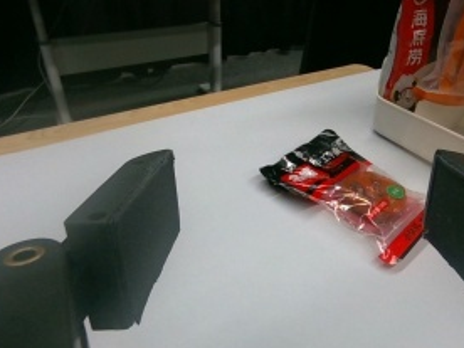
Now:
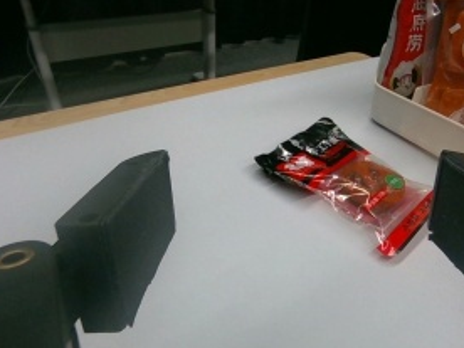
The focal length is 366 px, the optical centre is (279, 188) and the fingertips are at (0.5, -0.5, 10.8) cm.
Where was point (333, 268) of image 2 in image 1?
[336, 276]
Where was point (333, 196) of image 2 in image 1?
[336, 206]
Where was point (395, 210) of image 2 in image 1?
[397, 220]
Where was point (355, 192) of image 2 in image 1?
[357, 202]
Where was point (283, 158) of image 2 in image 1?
[287, 170]
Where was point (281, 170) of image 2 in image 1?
[285, 181]
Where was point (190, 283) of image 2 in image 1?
[196, 288]
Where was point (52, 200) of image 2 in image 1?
[64, 207]
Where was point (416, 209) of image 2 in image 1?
[416, 218]
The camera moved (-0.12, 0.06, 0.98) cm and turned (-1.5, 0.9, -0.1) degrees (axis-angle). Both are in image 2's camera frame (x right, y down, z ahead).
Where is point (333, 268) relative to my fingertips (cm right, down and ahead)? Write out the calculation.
Match in image 1: (336, 276)
Lens distortion: small
Without the rotation = (336, 276) rotated by (1.5, -0.9, 0.1) degrees = (330, 266)
Parallax in x = 330 - 333 = -3 px, too small to triangulate
Depth ≈ 27.3 cm
Right of the camera = (x - centre x) × depth / focal length = (333 - 279) × 27.3 / 366 = 4.0 cm
Down from the camera = (y - centre y) × depth / focal length = (268 - 188) × 27.3 / 366 = 6.0 cm
From the fingertips = (right, down, depth) - fingertips = (4.0, 6.0, 27.3) - (0.5, -0.5, 10.8) = (3.5, 6.5, 16.5) cm
Would closing now pinch that exact spot? no
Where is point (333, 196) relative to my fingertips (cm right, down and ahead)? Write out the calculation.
Match in image 1: (336, 206)
Lens distortion: small
Without the rotation = (336, 206) rotated by (1.5, -0.9, 0.1) degrees = (330, 196)
Parallax in x = 330 - 333 = -3 px, too small to triangulate
Depth ≈ 32.2 cm
Right of the camera = (x - centre x) × depth / focal length = (333 - 279) × 32.2 / 366 = 4.8 cm
Down from the camera = (y - centre y) × depth / focal length = (196 - 188) × 32.2 / 366 = 0.7 cm
From the fingertips = (right, down, depth) - fingertips = (4.8, 0.7, 32.2) - (0.5, -0.5, 10.8) = (4.3, 1.2, 21.4) cm
Would closing now pinch that exact spot? no
